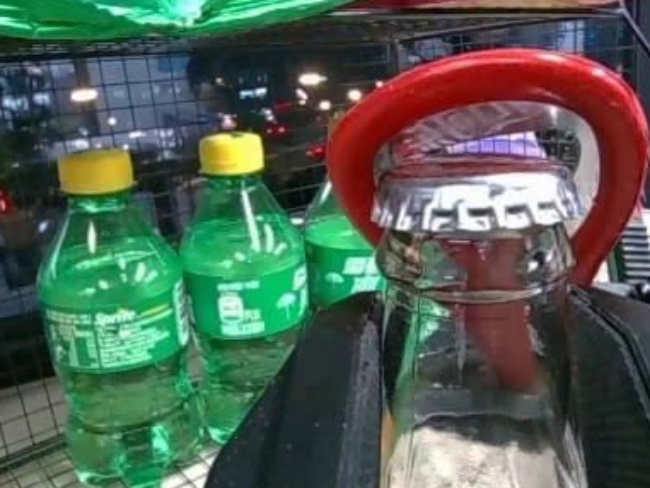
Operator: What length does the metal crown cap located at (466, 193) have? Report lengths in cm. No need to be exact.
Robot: 3 cm
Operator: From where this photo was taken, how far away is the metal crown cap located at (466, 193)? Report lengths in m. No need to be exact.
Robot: 0.09 m
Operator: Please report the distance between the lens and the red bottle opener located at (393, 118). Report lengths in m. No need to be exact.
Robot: 0.09 m
